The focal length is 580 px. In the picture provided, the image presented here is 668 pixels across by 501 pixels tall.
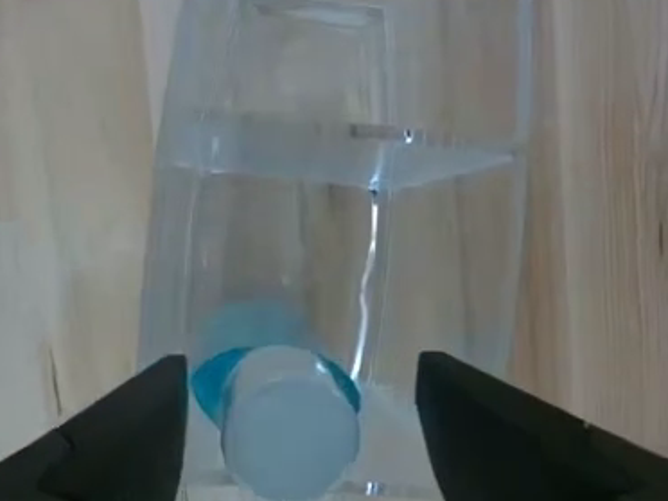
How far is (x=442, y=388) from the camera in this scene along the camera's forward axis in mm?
97

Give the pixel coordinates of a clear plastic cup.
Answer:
[290, 142]

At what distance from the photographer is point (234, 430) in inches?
3.46

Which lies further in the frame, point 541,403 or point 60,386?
point 60,386

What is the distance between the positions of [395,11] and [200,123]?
71 mm

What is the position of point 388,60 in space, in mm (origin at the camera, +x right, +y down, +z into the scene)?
(17, -60, 191)

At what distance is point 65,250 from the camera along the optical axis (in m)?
0.173

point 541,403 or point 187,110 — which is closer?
point 541,403

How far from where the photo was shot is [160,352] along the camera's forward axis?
180mm

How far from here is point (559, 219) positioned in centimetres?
20.4

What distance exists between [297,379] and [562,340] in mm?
142

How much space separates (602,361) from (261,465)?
158mm

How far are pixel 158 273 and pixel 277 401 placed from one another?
10.3 cm

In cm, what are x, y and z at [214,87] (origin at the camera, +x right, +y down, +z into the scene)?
(-3.8, -5.1, 18.1)

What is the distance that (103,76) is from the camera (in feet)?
0.571

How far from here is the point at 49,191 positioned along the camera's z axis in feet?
0.564

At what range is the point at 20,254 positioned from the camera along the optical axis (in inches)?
6.73

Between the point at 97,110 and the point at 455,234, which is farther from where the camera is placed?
the point at 455,234
